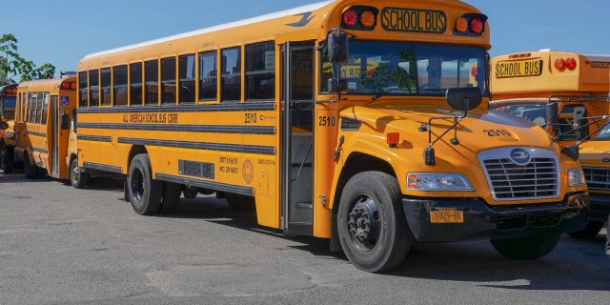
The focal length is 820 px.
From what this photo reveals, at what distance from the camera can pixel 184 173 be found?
10.8 metres

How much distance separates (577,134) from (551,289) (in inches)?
150

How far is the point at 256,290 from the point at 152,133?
5473 mm

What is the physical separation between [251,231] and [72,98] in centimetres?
864

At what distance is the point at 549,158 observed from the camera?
7105mm

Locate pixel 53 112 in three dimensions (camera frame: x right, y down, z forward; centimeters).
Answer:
(-548, -86, 1788)

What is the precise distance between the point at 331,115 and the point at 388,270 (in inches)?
62.9

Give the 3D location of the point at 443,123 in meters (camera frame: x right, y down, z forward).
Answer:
(1.22, -0.26, 7.23)

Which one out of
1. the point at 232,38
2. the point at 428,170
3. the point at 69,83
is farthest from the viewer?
the point at 69,83

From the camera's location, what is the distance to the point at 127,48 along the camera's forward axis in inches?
501

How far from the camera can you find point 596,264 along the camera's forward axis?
800 cm

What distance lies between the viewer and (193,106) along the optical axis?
34.2ft

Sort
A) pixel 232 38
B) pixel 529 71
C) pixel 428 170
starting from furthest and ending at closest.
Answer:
pixel 529 71 → pixel 232 38 → pixel 428 170

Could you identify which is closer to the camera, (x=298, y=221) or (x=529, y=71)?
(x=298, y=221)

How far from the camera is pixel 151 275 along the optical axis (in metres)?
7.26

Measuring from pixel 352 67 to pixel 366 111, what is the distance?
510 mm

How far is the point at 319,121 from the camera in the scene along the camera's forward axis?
313 inches

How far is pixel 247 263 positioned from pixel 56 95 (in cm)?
1109

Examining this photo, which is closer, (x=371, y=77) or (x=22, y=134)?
(x=371, y=77)

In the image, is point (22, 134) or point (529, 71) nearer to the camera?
point (529, 71)

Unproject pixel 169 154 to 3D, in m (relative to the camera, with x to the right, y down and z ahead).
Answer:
(-1.86, 0.03, 11.22)

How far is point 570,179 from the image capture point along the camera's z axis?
730 centimetres

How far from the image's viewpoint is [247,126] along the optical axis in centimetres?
917
